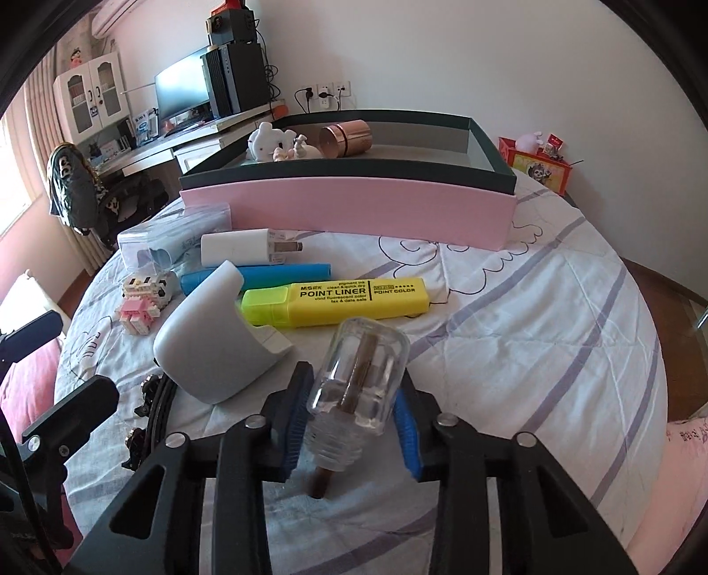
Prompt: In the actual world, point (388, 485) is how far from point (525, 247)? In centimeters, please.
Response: 18.4cm

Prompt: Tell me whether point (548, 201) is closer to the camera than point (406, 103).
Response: yep

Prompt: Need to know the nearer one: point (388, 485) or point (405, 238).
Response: point (388, 485)

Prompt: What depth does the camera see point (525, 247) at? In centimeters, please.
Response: 17.3cm

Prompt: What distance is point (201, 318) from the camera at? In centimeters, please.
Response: 9.4cm

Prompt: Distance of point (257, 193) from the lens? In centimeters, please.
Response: 19.4cm

